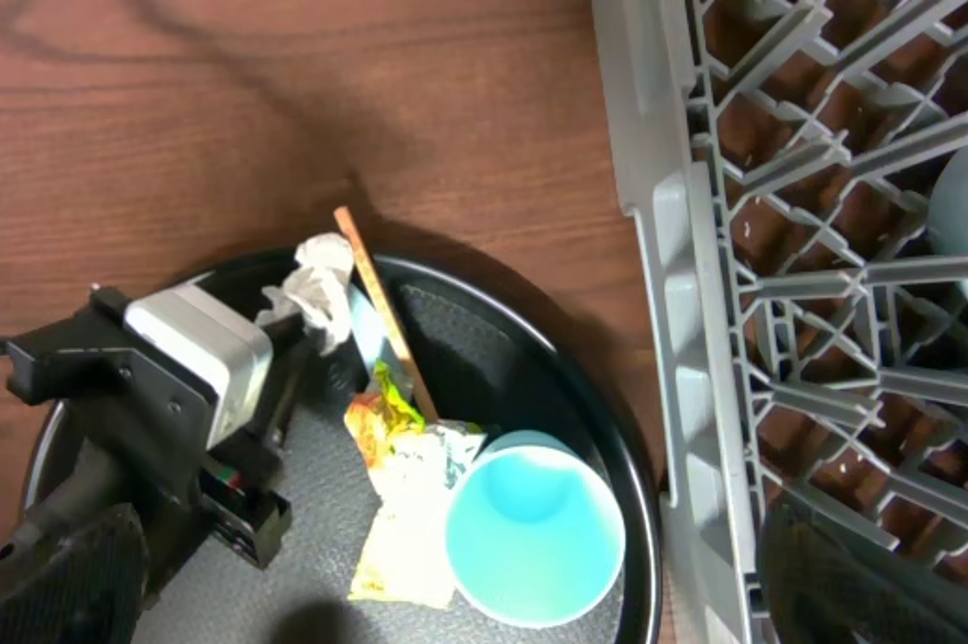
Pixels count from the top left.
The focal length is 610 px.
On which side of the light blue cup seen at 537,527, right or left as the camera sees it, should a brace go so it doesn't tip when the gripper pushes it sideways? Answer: Right.
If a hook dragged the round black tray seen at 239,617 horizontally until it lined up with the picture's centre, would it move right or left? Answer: Right.
